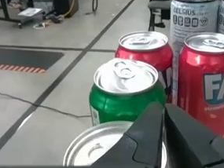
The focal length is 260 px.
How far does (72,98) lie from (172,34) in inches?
76.25

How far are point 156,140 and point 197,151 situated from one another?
1.1 centimetres

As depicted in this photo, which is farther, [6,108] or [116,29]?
[116,29]

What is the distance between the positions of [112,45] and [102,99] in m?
2.915

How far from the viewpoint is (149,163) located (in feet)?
0.193

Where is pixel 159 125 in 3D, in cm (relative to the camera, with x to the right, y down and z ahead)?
(1.5, 1.3, 8.0)

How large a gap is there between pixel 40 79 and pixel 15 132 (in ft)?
2.372

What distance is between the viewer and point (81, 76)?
249.4 cm

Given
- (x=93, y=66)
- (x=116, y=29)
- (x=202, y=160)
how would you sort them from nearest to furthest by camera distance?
(x=202, y=160), (x=93, y=66), (x=116, y=29)

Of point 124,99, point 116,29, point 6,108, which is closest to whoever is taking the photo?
point 124,99

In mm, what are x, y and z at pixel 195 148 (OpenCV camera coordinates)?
(22, 17, 65)

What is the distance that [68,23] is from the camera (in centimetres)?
391.4

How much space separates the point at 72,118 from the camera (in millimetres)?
1974

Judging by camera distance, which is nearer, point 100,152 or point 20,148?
point 100,152

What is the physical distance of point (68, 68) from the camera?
2.659m

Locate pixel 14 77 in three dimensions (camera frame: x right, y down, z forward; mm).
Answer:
(-940, -69, 2588)

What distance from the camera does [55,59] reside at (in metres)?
2.867

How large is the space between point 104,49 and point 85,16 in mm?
1434

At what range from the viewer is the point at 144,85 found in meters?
0.192

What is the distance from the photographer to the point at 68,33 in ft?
11.640

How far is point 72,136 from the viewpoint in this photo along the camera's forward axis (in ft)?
5.897

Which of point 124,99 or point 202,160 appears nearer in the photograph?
point 202,160

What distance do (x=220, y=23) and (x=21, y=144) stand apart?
1732mm
